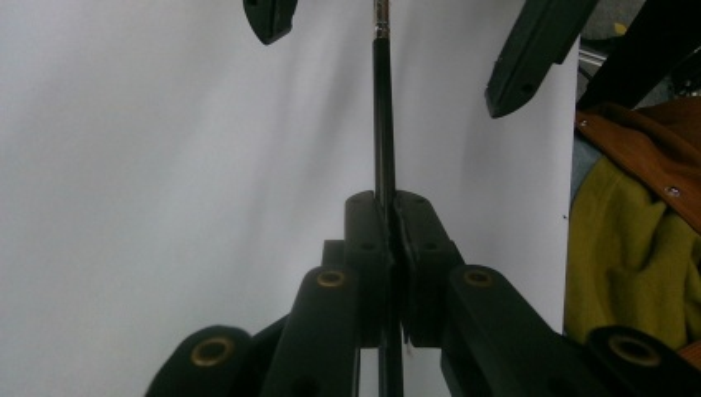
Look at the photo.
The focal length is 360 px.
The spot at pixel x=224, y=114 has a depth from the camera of 7.0 inches.
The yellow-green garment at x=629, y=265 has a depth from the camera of 9.0 inches.
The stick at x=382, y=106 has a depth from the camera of 3.9 inches.
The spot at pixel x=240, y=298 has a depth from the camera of 5.8 inches.
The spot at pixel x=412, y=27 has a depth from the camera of 8.6 inches.
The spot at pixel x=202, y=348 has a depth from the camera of 2.2 inches.
